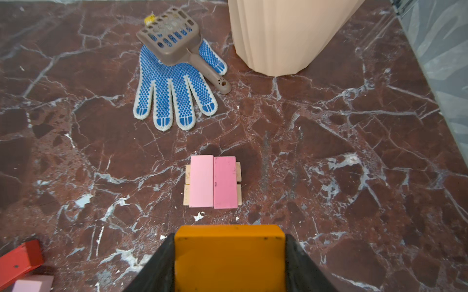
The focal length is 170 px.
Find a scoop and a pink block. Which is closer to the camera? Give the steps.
Scoop: pixel (171, 37), depth: about 27.3 cm
Pink block: pixel (225, 162), depth: about 21.4 cm
Comparison: 21.4 < 27.3
Closer: pink block
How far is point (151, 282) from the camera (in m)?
0.066
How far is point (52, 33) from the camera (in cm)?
30.7
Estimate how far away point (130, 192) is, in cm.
22.8
